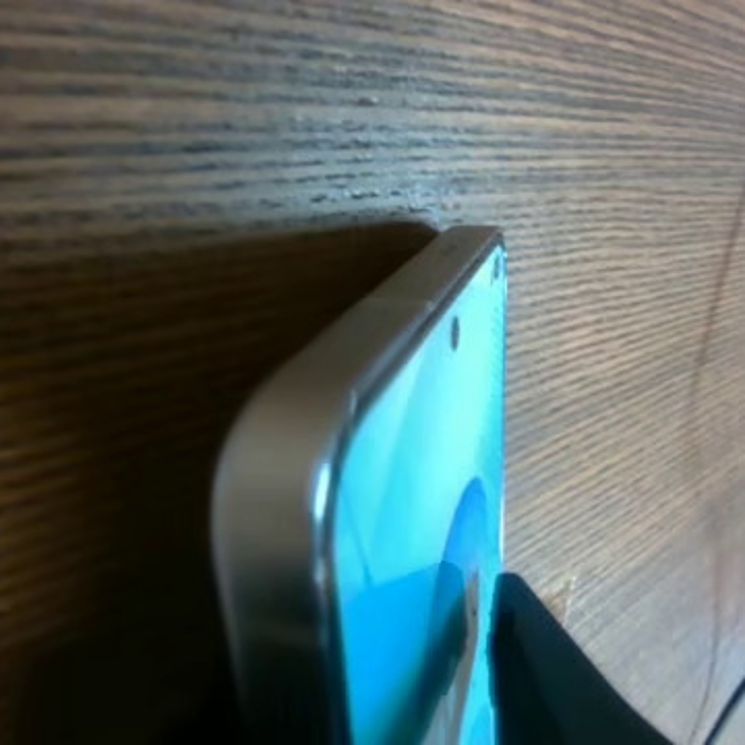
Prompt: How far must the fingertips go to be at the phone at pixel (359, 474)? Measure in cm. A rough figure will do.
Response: 6

